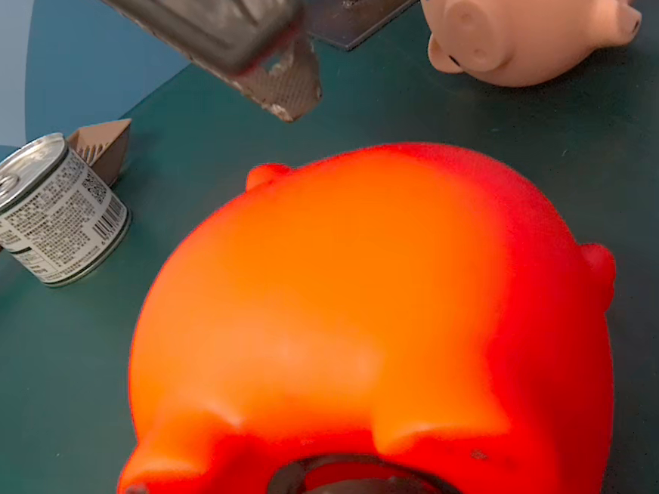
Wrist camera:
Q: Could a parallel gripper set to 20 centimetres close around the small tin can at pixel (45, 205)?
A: yes
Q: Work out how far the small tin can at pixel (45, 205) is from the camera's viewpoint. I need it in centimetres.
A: The range from the camera to the small tin can at pixel (45, 205) is 31.8 centimetres.
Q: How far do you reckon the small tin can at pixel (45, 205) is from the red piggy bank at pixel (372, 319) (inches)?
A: The straight-line distance between the small tin can at pixel (45, 205) and the red piggy bank at pixel (372, 319) is 12.3 inches.
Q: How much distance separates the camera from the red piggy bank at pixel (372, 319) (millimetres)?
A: In this image, the depth of the red piggy bank at pixel (372, 319) is roughly 83 millimetres.
